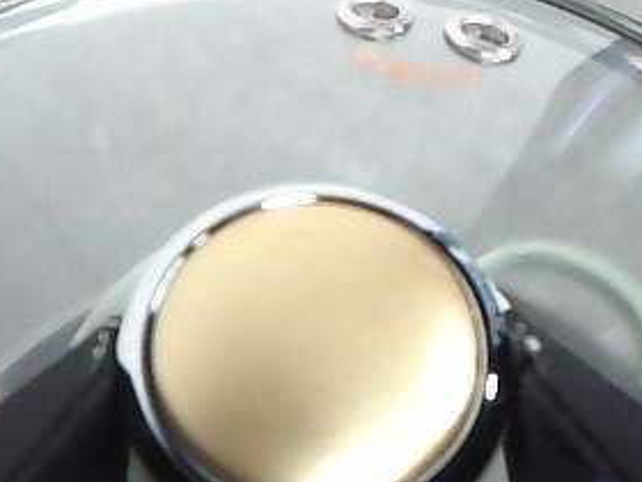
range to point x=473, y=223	0.397 metres
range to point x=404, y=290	0.114 metres
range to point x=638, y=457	0.094 metres
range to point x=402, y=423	0.106 metres
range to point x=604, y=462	0.094 metres
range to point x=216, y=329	0.111 metres
